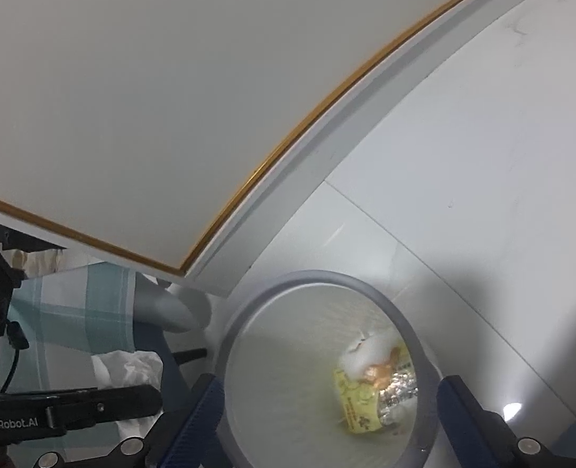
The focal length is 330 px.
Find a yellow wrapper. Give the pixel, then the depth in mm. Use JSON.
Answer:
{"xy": [355, 405], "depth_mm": 372}

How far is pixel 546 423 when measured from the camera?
0.789ft

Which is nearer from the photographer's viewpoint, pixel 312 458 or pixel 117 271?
pixel 312 458

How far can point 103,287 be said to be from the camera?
17.12 inches

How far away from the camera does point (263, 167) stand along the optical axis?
0.487m

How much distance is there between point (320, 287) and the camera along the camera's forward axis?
0.268 m

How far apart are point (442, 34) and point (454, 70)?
77 mm

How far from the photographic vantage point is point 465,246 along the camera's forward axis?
393 millimetres

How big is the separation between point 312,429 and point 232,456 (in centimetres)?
12.4

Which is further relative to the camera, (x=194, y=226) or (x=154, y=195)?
(x=194, y=226)

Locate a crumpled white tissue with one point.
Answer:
[128,368]

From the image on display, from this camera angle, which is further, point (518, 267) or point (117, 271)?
point (117, 271)

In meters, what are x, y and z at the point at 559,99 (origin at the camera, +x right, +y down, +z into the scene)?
(0.432, -0.256, 0.369)

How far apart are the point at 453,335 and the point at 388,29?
0.469 m

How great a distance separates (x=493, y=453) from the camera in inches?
2.34

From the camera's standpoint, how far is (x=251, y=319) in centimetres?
27.0

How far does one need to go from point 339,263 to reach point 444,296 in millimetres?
171

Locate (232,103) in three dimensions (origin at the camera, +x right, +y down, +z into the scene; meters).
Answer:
(-0.075, -0.173, 0.402)

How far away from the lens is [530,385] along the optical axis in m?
0.274

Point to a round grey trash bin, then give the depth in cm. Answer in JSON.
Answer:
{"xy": [239, 337], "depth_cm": 27.6}
